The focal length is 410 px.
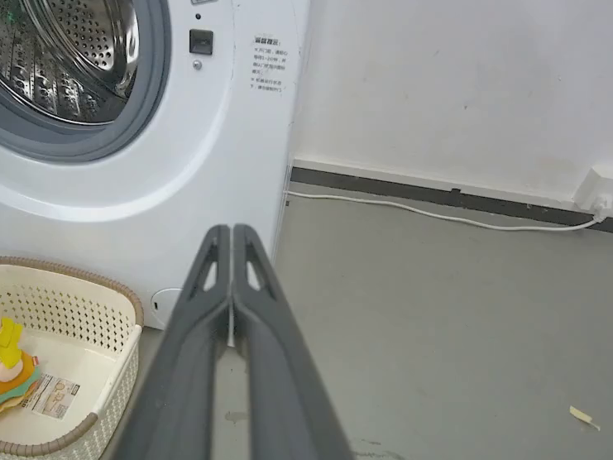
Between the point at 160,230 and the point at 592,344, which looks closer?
the point at 160,230

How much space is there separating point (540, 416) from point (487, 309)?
20.3cm

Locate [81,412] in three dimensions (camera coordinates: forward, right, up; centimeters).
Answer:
(52.5, -31.5, -26.0)

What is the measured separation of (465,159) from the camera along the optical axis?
0.989 metres

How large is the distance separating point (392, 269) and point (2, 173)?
722 mm

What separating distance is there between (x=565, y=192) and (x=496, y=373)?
51.6cm

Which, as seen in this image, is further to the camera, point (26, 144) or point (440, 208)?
point (440, 208)

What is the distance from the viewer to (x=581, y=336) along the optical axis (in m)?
0.822

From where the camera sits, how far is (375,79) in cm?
88.4

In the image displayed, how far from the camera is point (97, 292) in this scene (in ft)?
1.771

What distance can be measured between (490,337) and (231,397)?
467mm

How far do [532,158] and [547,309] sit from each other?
33.1cm

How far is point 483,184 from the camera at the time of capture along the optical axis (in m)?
1.026

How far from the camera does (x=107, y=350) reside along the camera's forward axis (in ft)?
1.938

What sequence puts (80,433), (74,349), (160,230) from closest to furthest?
(80,433)
(160,230)
(74,349)

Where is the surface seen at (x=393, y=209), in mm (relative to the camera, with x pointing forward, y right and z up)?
(1040, 201, 51)

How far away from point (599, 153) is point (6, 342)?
116.5 centimetres

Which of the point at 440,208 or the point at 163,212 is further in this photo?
the point at 440,208

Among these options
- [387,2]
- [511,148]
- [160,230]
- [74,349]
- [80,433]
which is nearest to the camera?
[80,433]

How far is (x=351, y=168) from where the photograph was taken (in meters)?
1.017

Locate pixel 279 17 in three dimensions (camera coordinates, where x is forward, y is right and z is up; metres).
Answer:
(0.329, -0.023, 0.176)

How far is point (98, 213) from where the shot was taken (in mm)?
488

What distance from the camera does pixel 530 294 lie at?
2.906 feet
